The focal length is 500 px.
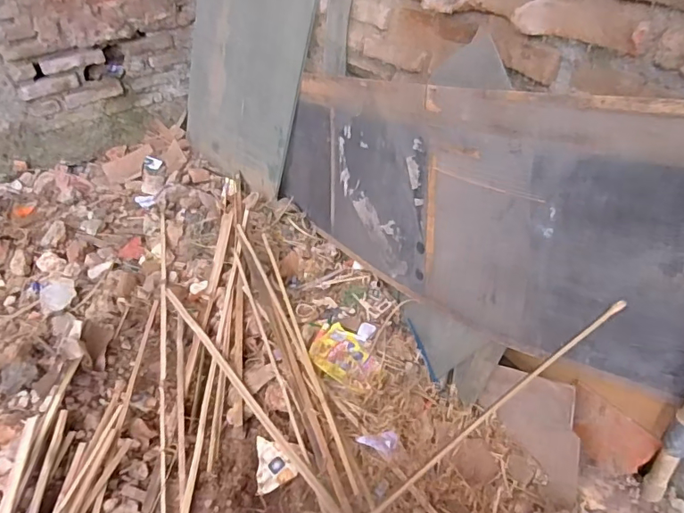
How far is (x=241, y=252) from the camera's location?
1.363 meters

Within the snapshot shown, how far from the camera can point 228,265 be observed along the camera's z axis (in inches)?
54.14

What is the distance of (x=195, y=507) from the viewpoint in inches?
34.36

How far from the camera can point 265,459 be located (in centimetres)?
95.1

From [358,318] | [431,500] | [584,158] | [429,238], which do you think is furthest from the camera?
[358,318]

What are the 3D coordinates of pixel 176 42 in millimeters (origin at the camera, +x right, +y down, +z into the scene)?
(-625, -802, 1870)

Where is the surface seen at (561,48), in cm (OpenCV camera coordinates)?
(34.9, -33.1, 81.6)

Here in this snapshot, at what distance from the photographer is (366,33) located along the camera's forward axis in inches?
47.89

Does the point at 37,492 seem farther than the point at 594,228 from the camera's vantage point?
Yes

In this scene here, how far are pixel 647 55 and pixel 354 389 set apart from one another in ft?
2.437

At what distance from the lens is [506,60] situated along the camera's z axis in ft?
3.014

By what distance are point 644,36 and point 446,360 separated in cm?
65.5

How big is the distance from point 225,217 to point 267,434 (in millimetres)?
760

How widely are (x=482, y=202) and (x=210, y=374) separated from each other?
0.677 meters

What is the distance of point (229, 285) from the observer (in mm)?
1287

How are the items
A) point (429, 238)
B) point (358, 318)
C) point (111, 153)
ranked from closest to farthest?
point (429, 238), point (358, 318), point (111, 153)

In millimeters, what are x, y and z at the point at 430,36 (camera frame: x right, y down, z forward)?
(185, -463, 1067)

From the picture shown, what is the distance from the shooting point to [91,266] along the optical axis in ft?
4.660

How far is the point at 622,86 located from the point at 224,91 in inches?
50.27

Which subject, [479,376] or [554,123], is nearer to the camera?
[554,123]

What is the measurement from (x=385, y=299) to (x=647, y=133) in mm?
688

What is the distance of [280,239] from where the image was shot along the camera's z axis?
1460 millimetres
